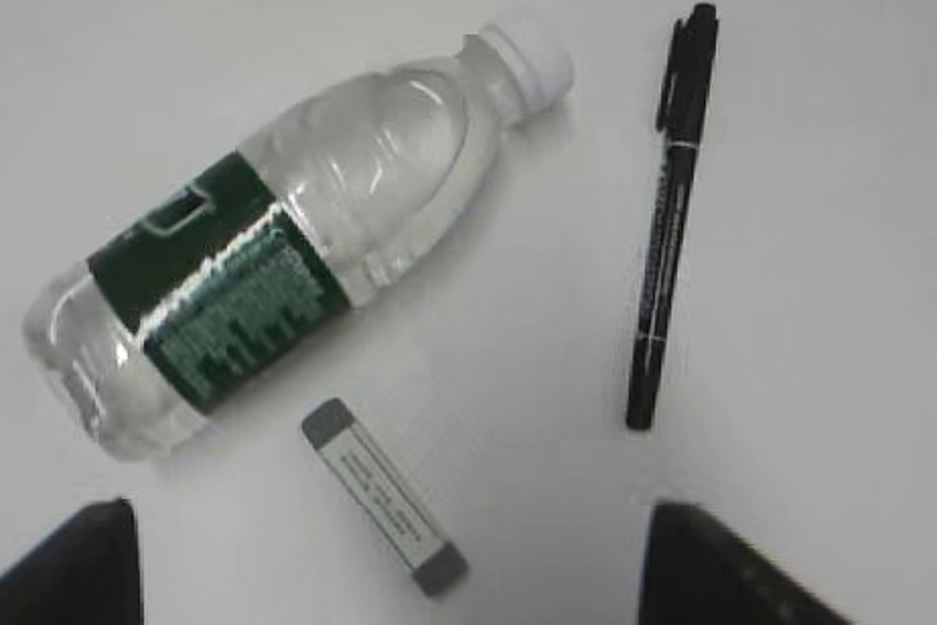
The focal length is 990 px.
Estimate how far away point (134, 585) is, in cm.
11.8
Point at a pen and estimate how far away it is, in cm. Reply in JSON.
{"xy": [682, 104], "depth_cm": 31.9}
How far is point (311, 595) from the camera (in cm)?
30.3
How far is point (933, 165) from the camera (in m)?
0.319
